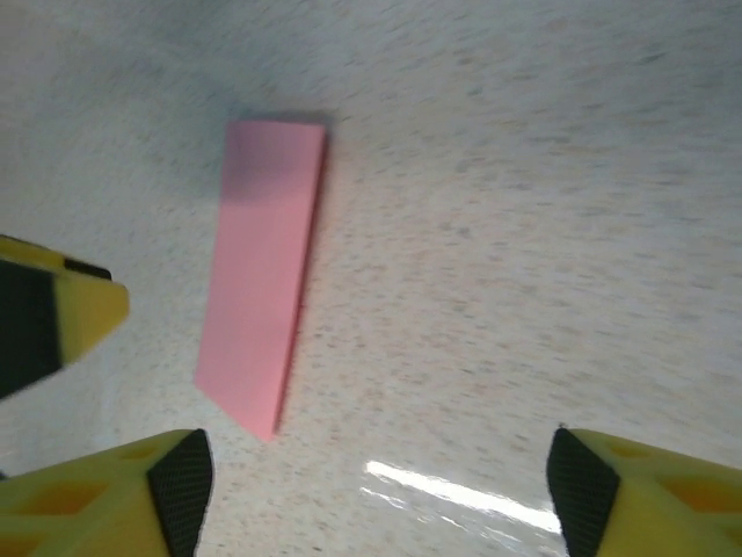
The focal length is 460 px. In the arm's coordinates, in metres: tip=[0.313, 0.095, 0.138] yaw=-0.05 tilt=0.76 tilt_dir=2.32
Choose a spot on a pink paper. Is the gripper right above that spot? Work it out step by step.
Pink paper: at (271, 168)
Going straight down, the gripper lands at: (545, 370)
Offset right in the image ≈ -0.172 m
Offset up in the image ≈ 0.121 m
Image right, in the arm's axes = (cos(yaw), sin(yaw)) = (cos(-0.05), sin(-0.05)) = (0.999, -0.050)
Image up, in the arm's axes = (-sin(yaw), cos(yaw)) = (0.050, 0.999)
Move = offset right × image right + offset up × image up = -0.172 × (0.999, -0.050) + 0.121 × (0.050, 0.999) = (-0.166, 0.129) m
New position = tip + move = (0.313, 0.095) + (-0.166, 0.129) = (0.147, 0.224) m
Distance to move = √((-0.166)² + 0.129²) = 0.210 m
Lined up (within 0.02 m)? 0.210 ≥ 0.02, so no
